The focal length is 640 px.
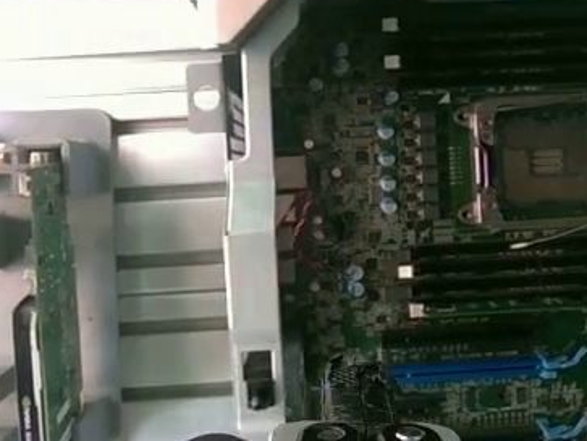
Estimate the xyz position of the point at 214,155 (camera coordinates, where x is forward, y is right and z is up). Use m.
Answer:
(0.376, -0.046, 0.038)

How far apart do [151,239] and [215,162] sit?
0.06 metres

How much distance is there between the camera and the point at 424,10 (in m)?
0.34

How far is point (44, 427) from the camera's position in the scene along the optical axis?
30.7 cm

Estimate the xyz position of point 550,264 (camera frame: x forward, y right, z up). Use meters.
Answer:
(0.356, 0.146, -0.025)

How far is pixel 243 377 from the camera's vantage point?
21.5cm

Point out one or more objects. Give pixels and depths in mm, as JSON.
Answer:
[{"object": "gpu", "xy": [54, 340], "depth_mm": 318}, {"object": "motherboard", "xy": [542, 283], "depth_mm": 356}]

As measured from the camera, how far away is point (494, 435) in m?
0.37

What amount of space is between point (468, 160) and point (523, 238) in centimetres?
5.4

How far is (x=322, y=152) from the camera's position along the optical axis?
14.01 inches

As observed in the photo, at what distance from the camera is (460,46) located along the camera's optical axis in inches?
13.71

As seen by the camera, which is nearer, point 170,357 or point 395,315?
point 395,315

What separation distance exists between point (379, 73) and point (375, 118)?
25mm

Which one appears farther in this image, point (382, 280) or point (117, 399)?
point (117, 399)

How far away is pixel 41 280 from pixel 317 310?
0.15 m

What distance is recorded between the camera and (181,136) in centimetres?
37.6

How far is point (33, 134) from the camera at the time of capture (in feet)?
1.23

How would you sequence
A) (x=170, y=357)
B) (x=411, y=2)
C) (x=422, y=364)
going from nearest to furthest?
(x=411, y=2), (x=422, y=364), (x=170, y=357)
